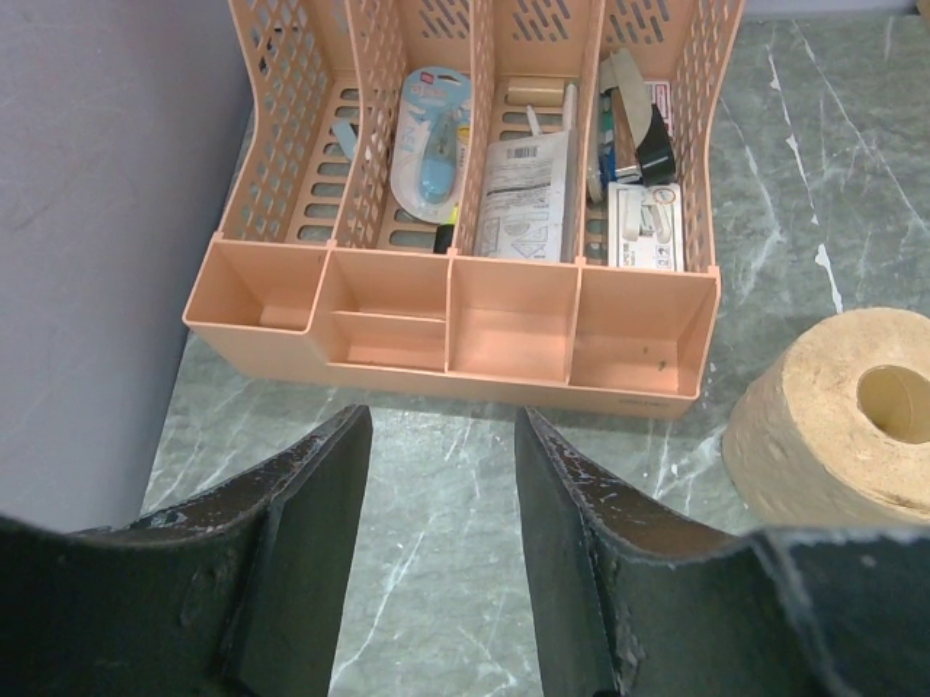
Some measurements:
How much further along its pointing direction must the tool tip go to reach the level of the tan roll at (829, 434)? around 68 mm
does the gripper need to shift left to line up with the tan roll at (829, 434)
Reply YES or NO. NO
